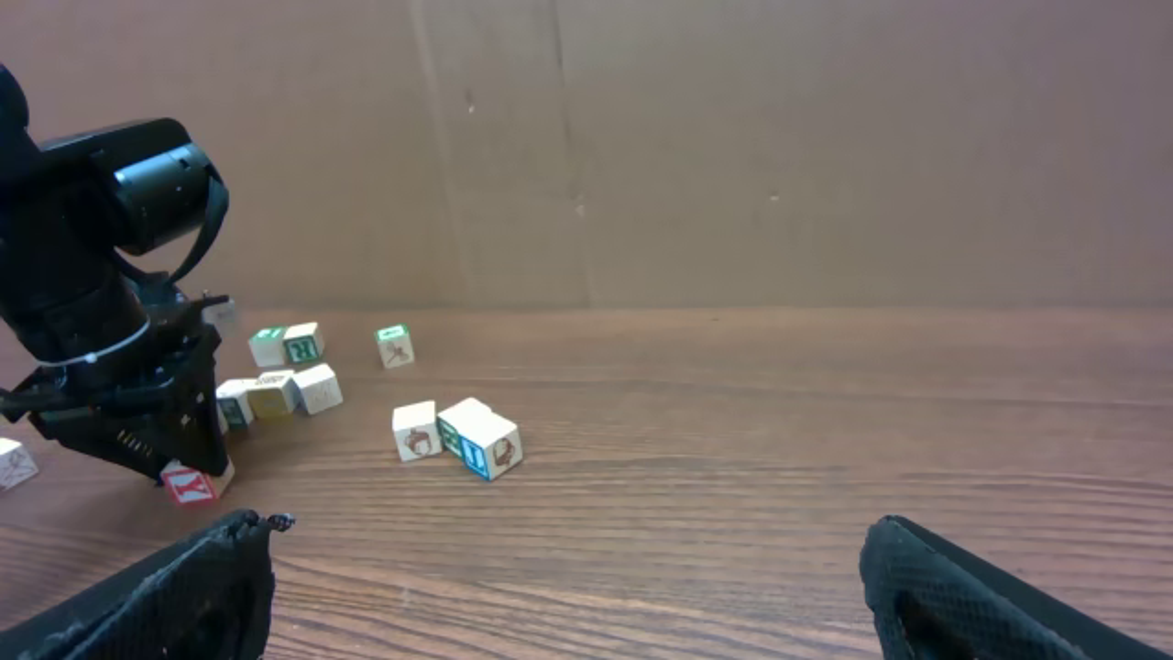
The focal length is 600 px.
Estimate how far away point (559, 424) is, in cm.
45.8
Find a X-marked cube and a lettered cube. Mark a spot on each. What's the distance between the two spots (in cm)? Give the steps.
X-marked cube: pixel (275, 402), depth ≈ 50.9 cm
Lettered cube: pixel (193, 486), depth ≈ 41.2 cm
Difference across the image ≈ 4.8 cm
Depth difference = 50.9 - 41.2 = 9.7 cm
Distance = √(difference across the image² + depth difference²) = √(4.8² + 9.7²) = 10.8 cm
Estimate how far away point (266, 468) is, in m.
0.45
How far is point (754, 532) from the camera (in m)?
0.34
